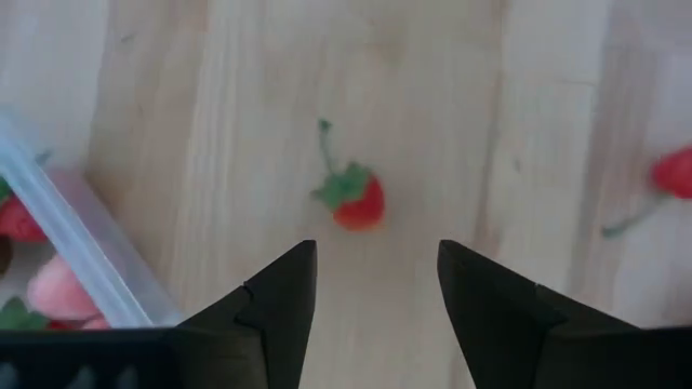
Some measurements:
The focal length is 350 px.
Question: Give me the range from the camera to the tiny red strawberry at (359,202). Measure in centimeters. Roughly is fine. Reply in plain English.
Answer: The tiny red strawberry at (359,202) sits about 15 cm away.

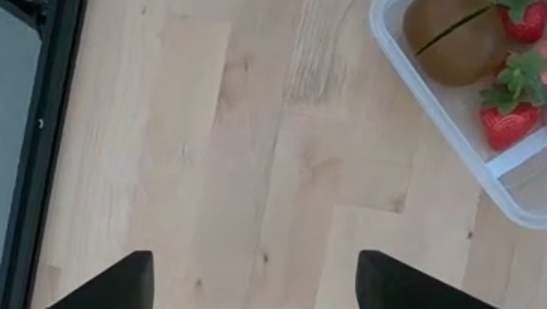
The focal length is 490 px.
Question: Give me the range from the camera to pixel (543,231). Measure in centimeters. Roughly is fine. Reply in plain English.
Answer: Pixel (543,231) sits about 34 cm away.

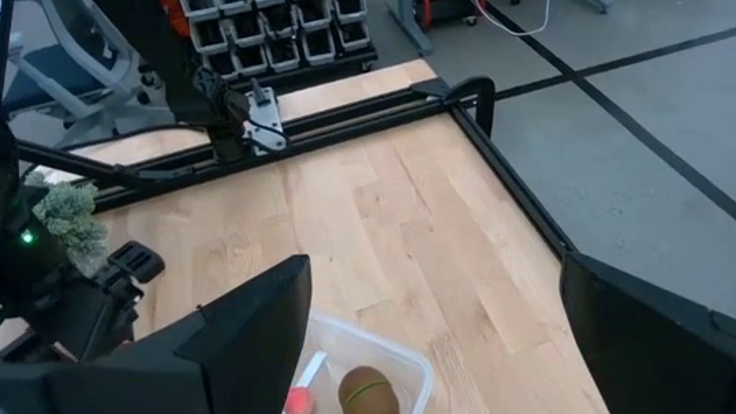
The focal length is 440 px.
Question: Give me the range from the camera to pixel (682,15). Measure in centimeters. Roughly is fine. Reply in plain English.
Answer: Pixel (682,15) sits about 247 cm away.

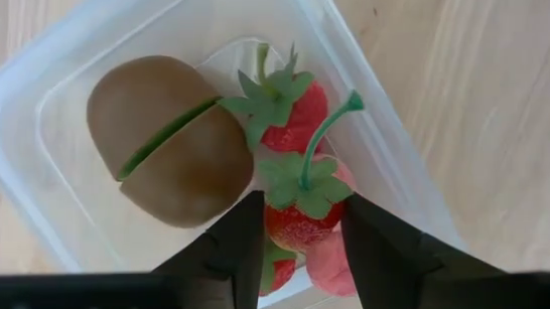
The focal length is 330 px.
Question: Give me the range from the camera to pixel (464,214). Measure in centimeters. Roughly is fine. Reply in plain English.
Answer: Pixel (464,214) sits about 15 cm away.

